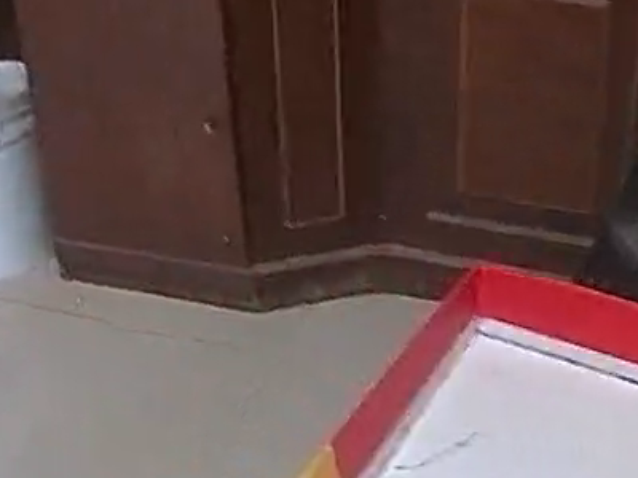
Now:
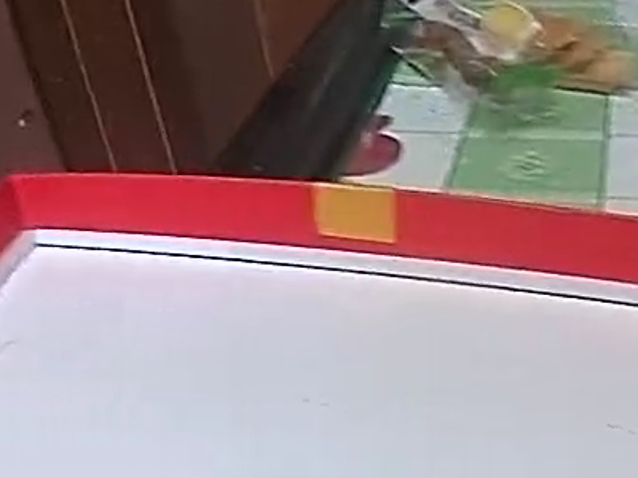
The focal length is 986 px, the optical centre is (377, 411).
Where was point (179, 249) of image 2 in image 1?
[626, 374]
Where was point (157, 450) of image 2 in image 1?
out of view
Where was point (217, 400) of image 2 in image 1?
out of view
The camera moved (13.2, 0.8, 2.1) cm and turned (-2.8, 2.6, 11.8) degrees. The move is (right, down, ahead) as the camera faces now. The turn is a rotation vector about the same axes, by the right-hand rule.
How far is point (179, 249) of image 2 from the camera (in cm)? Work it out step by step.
In image 1: (626, 374)
Lens distortion: too large to triangulate
Depth ≈ 31.4 cm
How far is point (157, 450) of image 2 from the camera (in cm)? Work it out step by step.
In image 1: out of view, so can't triangulate
Depth ≈ 25.3 cm
